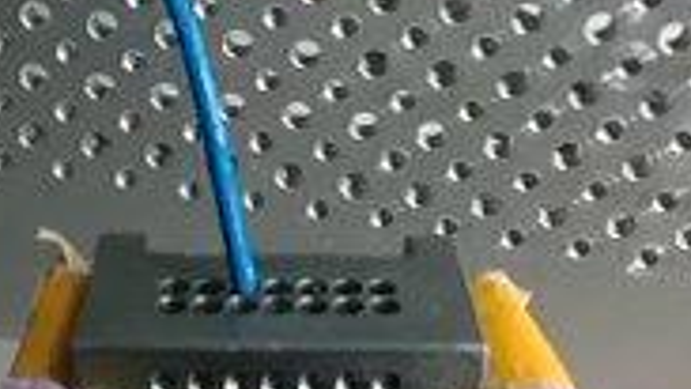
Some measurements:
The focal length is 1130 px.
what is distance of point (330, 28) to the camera ~32.0 cm
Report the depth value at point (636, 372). ~36.9 cm
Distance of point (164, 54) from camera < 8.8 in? No
